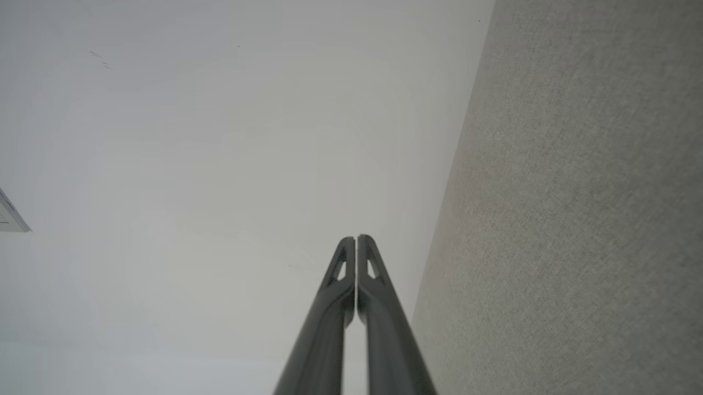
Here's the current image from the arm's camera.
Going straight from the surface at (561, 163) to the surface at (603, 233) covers 5.3 cm.
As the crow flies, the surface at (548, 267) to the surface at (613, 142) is 9.0 cm.
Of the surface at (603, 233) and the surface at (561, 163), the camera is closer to the surface at (603, 233).
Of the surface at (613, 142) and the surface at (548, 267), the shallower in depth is the surface at (613, 142).
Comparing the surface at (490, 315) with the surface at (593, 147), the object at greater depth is the surface at (490, 315).
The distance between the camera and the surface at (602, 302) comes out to 14.3 cm.
